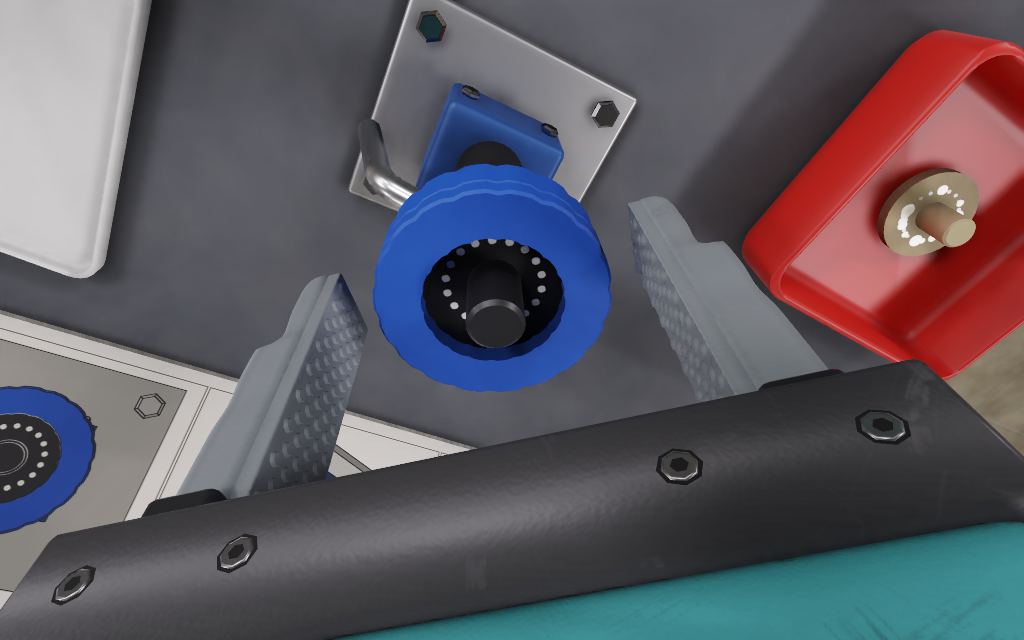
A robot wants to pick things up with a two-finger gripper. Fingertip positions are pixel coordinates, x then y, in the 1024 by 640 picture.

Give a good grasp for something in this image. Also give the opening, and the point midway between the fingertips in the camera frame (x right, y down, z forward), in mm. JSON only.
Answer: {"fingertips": [[887, 191], [980, 236]], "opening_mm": 62, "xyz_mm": [202, -50, 265]}

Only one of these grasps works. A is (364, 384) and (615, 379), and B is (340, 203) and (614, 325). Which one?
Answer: B

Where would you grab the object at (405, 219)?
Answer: [[344, 268], [634, 260]]

